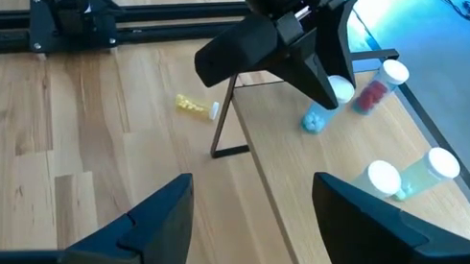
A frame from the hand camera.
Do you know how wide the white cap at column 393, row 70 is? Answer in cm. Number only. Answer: 2.7
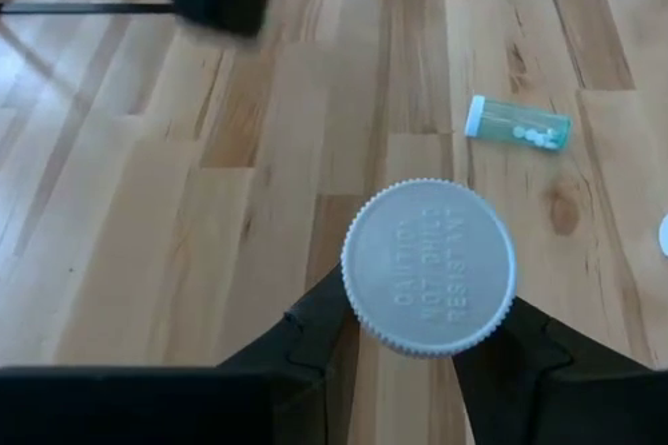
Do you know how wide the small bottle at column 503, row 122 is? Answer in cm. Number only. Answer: 2.3
